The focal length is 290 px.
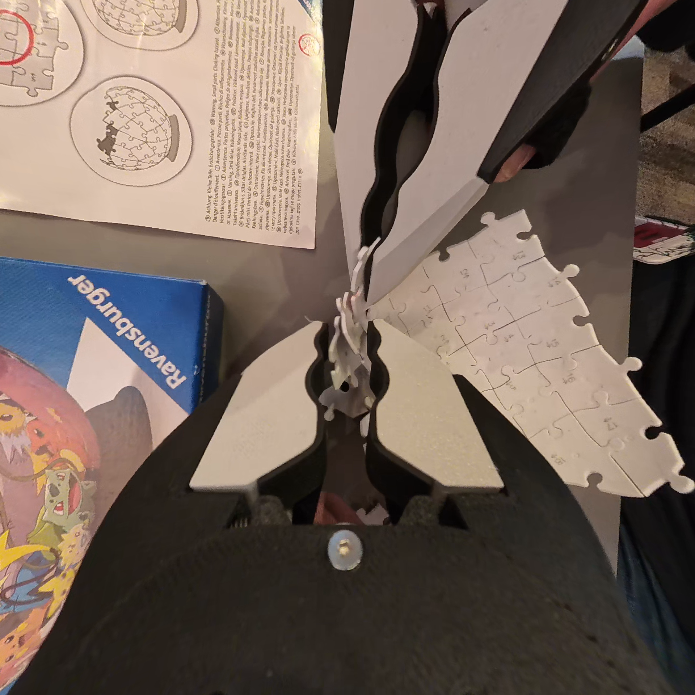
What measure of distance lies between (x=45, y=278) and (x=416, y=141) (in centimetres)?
18.5

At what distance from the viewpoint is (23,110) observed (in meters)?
0.13

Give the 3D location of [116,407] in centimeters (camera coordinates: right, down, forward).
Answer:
(-7.5, 1.9, 9.5)

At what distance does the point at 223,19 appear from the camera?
0.486 feet

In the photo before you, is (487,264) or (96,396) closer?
(96,396)

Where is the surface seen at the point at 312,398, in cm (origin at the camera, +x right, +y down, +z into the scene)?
(-1.0, 1.5, 8.5)

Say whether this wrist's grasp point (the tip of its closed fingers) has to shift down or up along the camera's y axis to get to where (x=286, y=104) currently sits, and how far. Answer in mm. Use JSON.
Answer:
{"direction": "up", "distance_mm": 119}

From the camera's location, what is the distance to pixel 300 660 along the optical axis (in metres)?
0.04

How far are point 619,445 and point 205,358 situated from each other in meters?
0.17

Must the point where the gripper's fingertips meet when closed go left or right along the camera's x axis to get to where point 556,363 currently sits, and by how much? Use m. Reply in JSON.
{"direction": "right", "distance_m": 0.096}

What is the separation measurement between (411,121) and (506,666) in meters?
0.22

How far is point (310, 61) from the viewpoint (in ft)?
0.52

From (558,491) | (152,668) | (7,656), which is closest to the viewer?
(152,668)

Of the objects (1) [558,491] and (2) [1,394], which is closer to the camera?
(1) [558,491]

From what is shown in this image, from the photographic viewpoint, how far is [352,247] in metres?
0.12

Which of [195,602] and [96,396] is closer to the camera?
[195,602]

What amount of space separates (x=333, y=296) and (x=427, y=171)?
8.0 centimetres

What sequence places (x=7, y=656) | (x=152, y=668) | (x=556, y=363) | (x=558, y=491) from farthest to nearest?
(x=556, y=363) > (x=7, y=656) > (x=558, y=491) > (x=152, y=668)

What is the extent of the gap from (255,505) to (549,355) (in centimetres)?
13.9

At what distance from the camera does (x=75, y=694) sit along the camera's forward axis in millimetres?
36

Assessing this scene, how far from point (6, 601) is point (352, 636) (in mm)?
117

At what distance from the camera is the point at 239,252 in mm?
150

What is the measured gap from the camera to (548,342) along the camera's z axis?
13.6 centimetres

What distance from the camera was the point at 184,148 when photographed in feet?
0.47

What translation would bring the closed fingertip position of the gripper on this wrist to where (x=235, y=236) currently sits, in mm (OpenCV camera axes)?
(-57, -46, 6)

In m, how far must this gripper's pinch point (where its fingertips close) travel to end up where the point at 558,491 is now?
0.10

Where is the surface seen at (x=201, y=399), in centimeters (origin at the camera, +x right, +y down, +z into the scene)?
(-5.3, 1.9, 10.6)
